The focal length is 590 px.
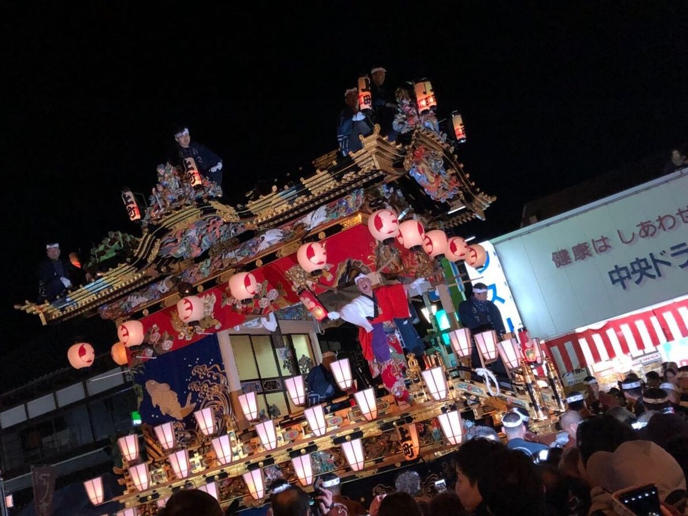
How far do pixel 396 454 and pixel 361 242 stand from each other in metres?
3.57

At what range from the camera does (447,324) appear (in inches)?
664

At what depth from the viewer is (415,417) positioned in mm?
9415

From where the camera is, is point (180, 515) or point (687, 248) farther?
point (687, 248)

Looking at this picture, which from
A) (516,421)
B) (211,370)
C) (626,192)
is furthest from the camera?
(626,192)

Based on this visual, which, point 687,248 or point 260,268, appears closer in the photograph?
point 260,268

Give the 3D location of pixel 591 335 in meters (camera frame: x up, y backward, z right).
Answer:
(-2.14, -16.27, 6.85)

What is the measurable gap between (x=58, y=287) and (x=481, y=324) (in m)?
9.20

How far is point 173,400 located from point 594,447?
403 inches

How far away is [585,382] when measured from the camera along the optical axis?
542 inches

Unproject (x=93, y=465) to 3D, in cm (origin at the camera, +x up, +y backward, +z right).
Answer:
(-600, -1701, -726)

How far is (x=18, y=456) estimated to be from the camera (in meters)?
18.8

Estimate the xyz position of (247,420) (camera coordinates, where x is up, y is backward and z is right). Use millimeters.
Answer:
(-3188, -11530, -1899)

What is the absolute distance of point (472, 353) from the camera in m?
11.2

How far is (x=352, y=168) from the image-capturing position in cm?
969

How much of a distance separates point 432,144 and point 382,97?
1.26 meters

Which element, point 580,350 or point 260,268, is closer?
point 260,268

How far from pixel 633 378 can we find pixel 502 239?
26.2 ft

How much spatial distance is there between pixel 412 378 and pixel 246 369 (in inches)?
183

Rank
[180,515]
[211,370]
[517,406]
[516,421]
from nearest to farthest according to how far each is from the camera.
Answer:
[180,515]
[516,421]
[517,406]
[211,370]

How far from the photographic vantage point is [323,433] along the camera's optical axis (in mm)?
9851

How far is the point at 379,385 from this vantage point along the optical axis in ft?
32.7

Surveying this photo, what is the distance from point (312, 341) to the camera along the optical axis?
15.5 m
